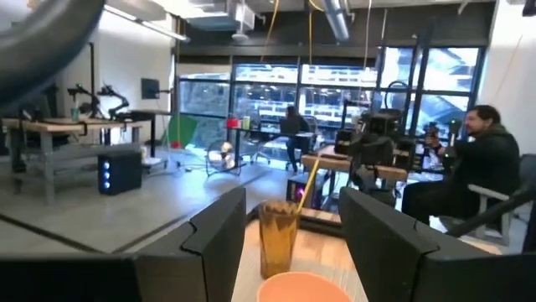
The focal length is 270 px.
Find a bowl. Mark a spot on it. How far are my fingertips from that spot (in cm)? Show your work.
Where the fingertips would meet: at (295, 200), depth ≈ 11.0 cm
Bowl: at (295, 286), depth ≈ 47.4 cm
Ahead = object depth - fingertip depth = 47.4 - 11.0 = 36.4 cm
Right of the fingertips ≈ 3.4 cm
Down from the fingertips ≈ 21.4 cm
Straight-line distance = √(ahead² + right² + down²) = √(36.4² + 3.4² + 21.4²) = 42.4 cm
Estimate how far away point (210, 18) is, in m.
4.628
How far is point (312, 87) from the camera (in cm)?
469.8
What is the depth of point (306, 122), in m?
4.500
